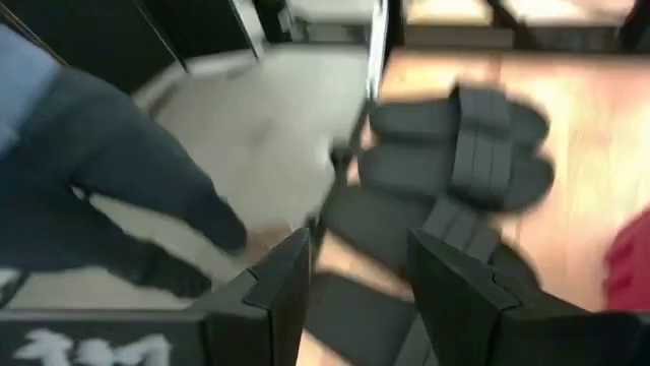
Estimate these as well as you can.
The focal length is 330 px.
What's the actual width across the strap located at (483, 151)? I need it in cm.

6.4

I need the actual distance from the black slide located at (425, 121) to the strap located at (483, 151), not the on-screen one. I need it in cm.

9.5

